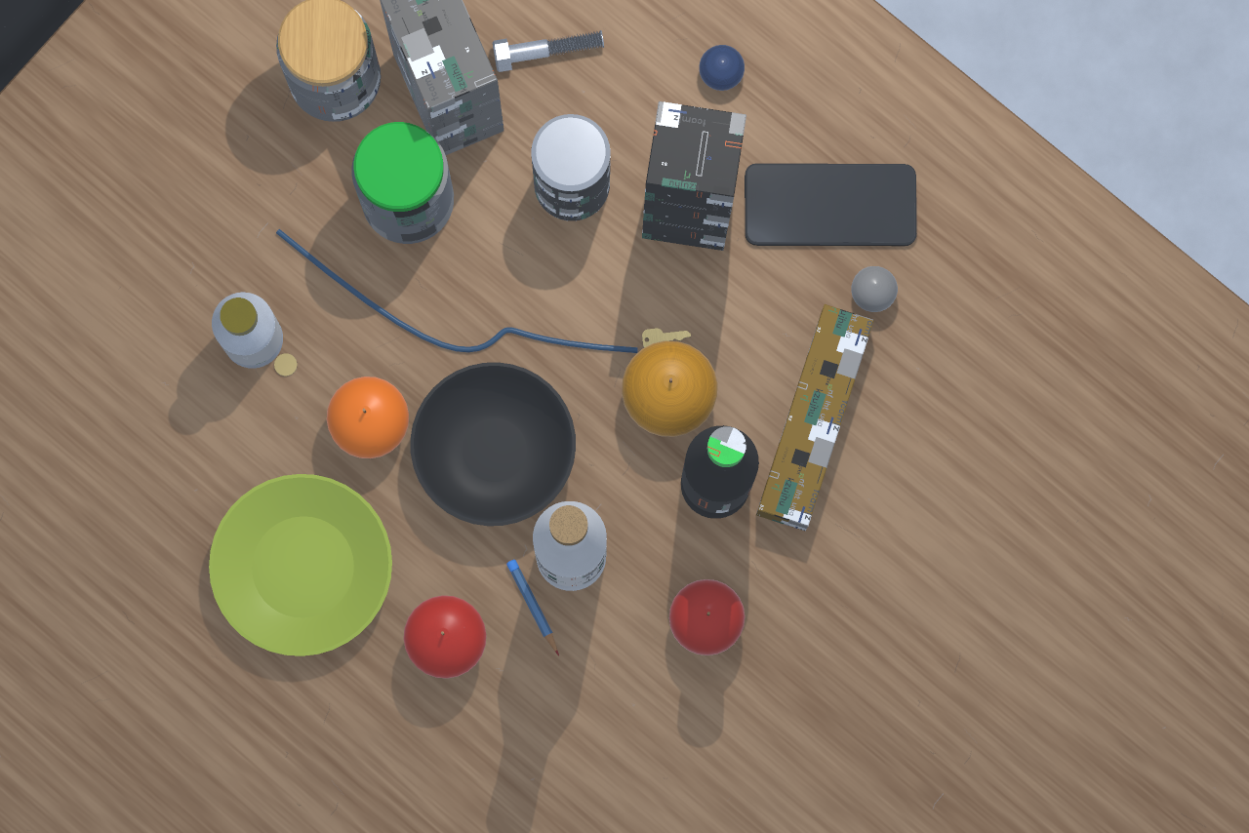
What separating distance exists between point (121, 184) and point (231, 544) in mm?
334

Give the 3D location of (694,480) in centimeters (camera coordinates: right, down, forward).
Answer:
(5.7, 5.2, 240.9)

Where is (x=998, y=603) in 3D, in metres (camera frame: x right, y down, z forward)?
(0.320, 0.160, 2.540)

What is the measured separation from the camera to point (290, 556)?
99.86 inches

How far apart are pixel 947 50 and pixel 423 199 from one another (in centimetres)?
111.3

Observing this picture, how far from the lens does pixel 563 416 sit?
252.9cm

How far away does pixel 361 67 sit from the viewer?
98.32 inches

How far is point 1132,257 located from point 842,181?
0.26 m

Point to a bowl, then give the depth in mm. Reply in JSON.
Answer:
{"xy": [493, 444], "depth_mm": 2553}

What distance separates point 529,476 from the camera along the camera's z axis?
2.55m

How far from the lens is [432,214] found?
2.50 meters

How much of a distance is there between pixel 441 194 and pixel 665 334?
0.24m

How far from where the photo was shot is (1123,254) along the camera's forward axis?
2587mm

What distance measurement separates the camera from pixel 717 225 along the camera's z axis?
2491 mm

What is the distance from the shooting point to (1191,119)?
3392 millimetres
